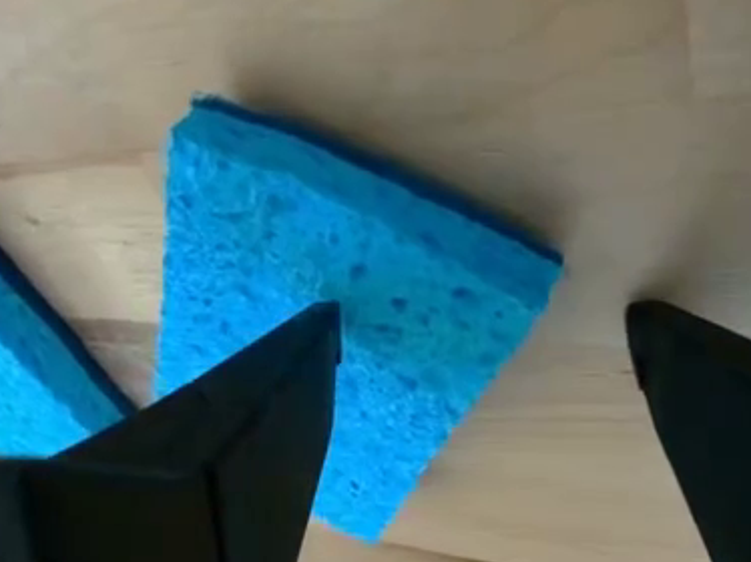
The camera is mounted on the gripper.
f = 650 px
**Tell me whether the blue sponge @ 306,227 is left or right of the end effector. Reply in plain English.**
Relative to the gripper, the blue sponge @ 306,227 is on the left.

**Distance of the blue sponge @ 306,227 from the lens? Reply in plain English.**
Along the camera's viewing axis, the blue sponge @ 306,227 is 0.099 m out.

